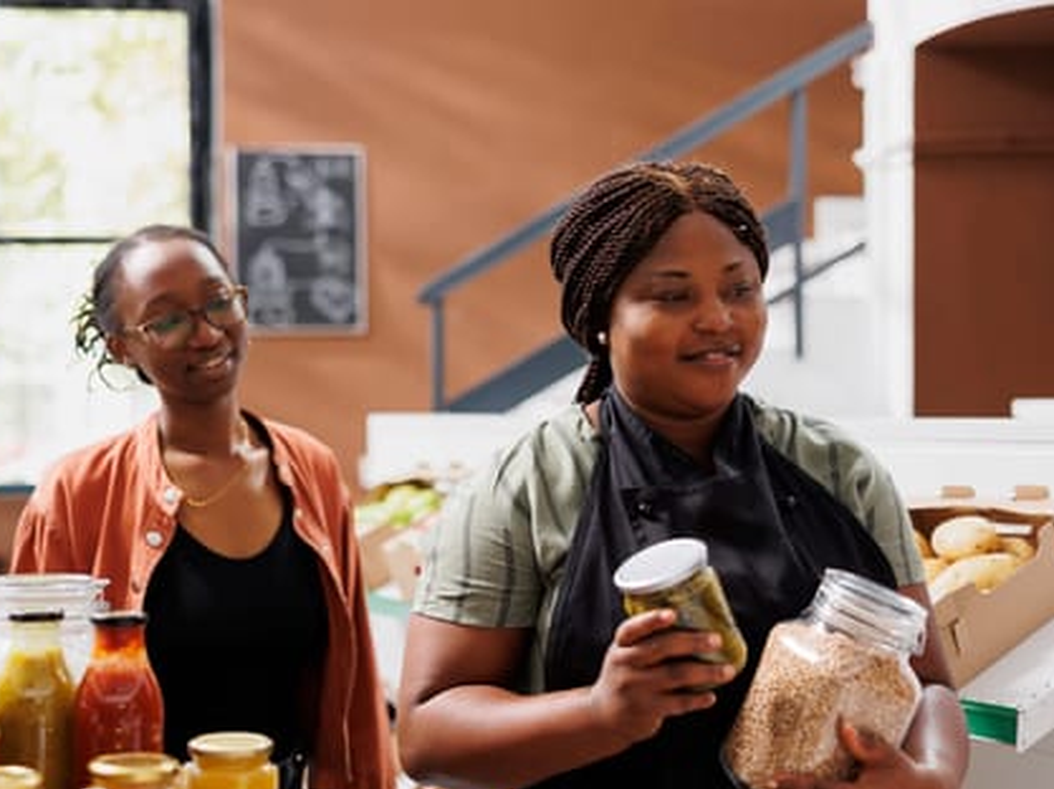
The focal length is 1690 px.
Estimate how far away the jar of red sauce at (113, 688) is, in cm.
153.8
